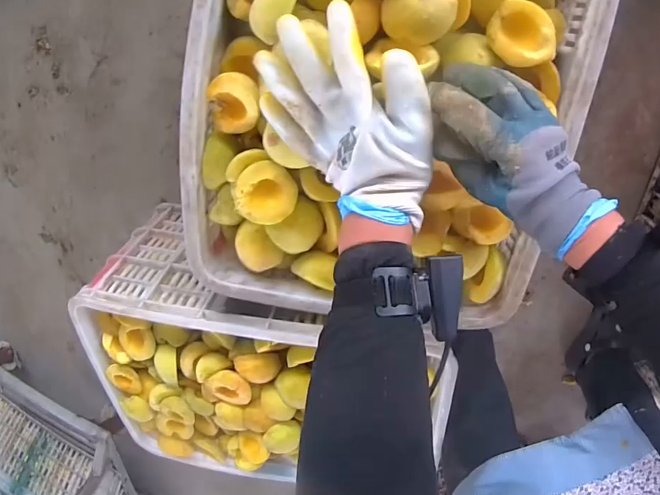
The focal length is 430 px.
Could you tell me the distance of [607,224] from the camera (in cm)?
27.4

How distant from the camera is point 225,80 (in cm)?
37.1

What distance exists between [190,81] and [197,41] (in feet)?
0.118

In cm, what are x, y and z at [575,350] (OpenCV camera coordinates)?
(49.3, 23.6, 78.7)

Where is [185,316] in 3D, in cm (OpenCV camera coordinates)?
(-17.3, 8.4, 48.8)

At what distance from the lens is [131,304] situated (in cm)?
50.2

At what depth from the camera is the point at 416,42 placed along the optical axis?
0.327 metres

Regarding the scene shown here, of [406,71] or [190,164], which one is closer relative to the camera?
[406,71]

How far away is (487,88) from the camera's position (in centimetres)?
29.6

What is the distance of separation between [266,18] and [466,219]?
26.6 cm

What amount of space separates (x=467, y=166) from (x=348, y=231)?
10.7 centimetres

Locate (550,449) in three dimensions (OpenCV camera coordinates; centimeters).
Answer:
(24.4, 26.1, 44.2)

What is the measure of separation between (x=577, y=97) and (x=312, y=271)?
1.011 feet

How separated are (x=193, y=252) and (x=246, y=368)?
0.160 meters

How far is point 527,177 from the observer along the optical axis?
28.7 centimetres

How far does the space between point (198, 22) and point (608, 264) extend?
1.268 ft

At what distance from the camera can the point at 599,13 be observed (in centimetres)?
27.6

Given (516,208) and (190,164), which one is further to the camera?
(190,164)

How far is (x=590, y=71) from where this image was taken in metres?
0.301

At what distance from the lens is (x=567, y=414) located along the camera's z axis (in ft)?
2.964
